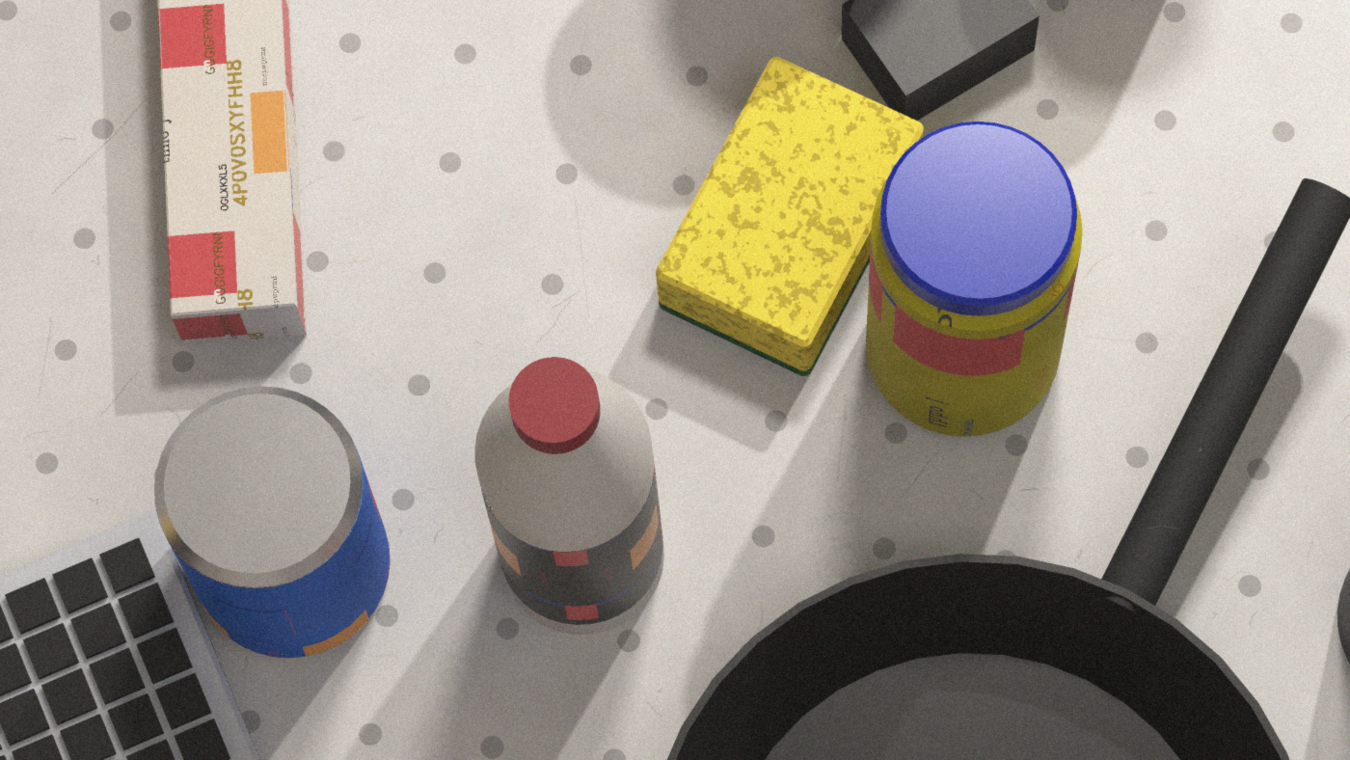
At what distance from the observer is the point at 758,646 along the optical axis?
4.936ft

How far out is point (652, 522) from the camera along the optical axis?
1.481 m

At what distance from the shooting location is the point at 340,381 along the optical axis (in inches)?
62.45

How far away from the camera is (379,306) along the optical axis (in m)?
1.595

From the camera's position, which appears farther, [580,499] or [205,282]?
[205,282]

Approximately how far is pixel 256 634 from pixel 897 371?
0.835 ft

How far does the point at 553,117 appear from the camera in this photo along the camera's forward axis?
5.306ft

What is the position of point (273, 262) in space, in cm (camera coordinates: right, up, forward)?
(-15.1, 4.4, 156.3)

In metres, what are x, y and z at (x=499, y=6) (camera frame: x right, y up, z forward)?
(-0.069, 0.147, 1.632)

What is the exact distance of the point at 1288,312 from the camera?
151.6cm

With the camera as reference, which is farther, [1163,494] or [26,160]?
[26,160]

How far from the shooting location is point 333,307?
1596 mm

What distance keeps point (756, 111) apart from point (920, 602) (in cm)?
20.0

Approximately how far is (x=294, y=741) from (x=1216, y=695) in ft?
1.119

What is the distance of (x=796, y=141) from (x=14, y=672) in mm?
354

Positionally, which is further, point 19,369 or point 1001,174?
point 19,369

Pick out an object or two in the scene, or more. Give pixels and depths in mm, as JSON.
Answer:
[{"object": "can", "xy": [273, 521], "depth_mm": 1455}, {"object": "block", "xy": [935, 46], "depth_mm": 1584}]

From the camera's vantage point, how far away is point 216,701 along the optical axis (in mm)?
1534
